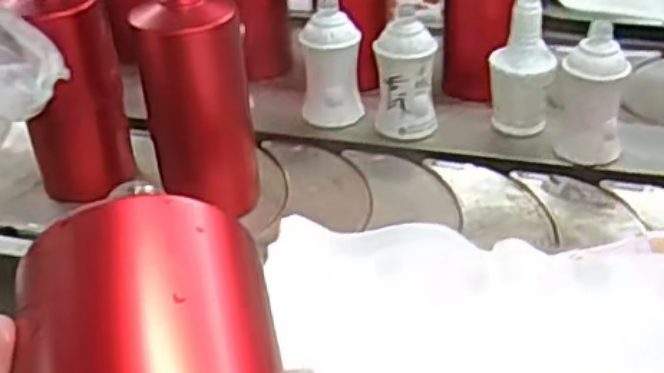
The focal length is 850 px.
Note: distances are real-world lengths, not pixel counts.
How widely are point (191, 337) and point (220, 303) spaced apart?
0.017m

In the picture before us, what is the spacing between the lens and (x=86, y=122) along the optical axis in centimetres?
73.9

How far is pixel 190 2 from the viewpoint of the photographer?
25.58 inches

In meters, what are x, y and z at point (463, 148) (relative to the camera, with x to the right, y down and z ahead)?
(0.125, -0.036, 0.795)

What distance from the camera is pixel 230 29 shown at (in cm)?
65.6

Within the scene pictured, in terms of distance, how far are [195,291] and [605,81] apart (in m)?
0.540

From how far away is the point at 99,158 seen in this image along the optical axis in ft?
2.487

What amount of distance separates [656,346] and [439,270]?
0.147m

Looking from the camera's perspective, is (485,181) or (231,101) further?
(485,181)

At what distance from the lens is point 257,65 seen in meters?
0.968

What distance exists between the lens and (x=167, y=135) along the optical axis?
0.687 meters

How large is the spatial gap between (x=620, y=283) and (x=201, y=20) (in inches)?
14.23

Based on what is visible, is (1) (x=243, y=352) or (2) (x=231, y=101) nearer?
(1) (x=243, y=352)

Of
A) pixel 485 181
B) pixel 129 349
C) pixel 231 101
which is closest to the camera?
pixel 129 349

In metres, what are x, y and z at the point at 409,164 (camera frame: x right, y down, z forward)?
(0.071, -0.020, 0.773)

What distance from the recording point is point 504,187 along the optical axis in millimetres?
733

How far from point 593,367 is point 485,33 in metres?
0.425

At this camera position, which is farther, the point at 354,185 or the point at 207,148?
the point at 354,185

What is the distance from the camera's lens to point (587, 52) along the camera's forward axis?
718 millimetres

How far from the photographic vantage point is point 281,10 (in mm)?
951

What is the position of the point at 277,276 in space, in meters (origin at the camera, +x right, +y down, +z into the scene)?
(-0.037, 0.060, 0.572)

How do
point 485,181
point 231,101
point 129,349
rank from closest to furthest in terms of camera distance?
point 129,349
point 231,101
point 485,181

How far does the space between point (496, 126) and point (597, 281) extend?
26.8 centimetres
